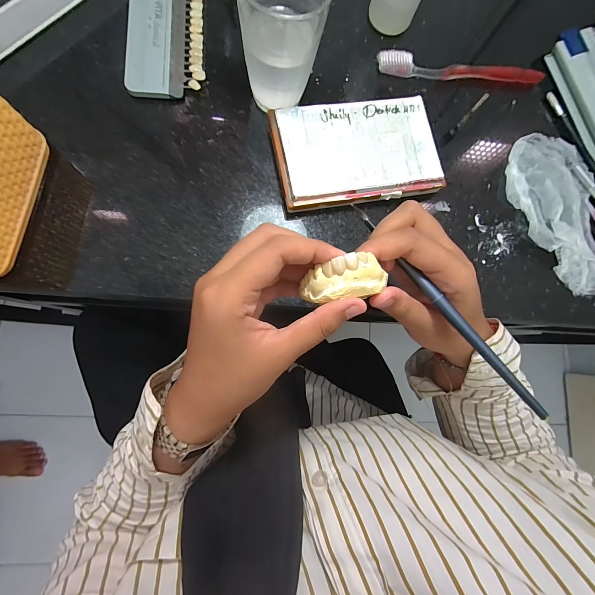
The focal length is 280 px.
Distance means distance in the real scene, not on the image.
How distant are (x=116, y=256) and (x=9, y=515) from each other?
45.26 inches

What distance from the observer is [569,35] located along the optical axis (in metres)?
0.312

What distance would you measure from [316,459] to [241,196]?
0.755 feet

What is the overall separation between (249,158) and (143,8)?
6.68 inches

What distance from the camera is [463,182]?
289 millimetres

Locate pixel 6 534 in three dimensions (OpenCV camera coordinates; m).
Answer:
(-0.847, 0.690, 0.828)

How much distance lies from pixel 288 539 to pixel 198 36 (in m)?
0.408

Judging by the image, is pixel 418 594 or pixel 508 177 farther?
pixel 508 177

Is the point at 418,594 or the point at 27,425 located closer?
the point at 418,594

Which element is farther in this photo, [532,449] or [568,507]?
[532,449]

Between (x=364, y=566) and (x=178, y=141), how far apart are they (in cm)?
33.9

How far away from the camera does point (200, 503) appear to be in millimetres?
197

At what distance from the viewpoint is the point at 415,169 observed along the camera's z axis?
26.2 centimetres

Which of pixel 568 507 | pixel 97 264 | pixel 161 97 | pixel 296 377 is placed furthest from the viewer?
pixel 296 377

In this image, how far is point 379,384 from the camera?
1.767 feet

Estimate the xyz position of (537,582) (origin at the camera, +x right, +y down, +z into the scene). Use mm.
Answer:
(121, 145, 144)

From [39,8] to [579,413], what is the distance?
5.279 ft

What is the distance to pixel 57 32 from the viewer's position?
0.256 metres

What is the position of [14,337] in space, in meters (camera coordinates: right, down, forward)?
(-0.892, 0.126, 0.899)

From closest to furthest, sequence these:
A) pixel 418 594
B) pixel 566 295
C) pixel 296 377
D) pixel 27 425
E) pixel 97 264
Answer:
1. pixel 418 594
2. pixel 97 264
3. pixel 566 295
4. pixel 296 377
5. pixel 27 425

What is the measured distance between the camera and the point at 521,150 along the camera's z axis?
0.992ft

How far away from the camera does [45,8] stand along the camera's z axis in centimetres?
24.8

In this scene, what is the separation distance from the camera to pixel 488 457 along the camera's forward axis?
0.910 ft
